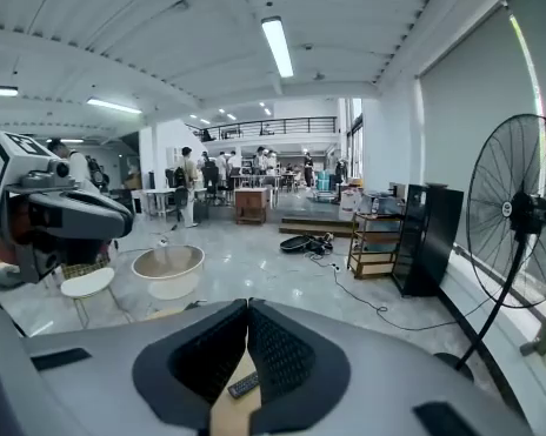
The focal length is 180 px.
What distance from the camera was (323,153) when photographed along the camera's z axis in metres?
6.337

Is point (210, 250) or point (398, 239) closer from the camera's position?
point (398, 239)

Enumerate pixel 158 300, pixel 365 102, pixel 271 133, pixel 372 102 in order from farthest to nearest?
1. pixel 271 133
2. pixel 365 102
3. pixel 372 102
4. pixel 158 300

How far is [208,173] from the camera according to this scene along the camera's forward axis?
4.421 m

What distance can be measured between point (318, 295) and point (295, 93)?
351.9 centimetres

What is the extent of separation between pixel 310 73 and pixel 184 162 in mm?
2992

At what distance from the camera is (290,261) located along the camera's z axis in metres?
2.294

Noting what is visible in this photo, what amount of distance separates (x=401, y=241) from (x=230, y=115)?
6396 millimetres

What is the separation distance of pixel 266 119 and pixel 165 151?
12.087 ft

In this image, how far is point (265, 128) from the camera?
612.5 cm

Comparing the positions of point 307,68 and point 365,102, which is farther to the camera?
point 365,102

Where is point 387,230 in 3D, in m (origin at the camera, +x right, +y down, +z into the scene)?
(1.513, 0.174, 2.167)

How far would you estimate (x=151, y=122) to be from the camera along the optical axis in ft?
12.156

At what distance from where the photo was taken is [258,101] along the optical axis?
335.1 centimetres

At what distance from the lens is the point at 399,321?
1240mm

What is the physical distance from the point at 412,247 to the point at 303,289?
3.796 feet

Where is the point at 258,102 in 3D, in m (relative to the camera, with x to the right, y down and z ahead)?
(-0.266, -2.494, 3.397)

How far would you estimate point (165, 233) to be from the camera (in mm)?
3142

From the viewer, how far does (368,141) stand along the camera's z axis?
382.2 cm

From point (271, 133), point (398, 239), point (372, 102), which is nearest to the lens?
point (398, 239)

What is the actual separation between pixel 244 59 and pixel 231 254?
299.8 cm

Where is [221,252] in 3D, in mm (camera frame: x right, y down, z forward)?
(-748, 510, 2509)
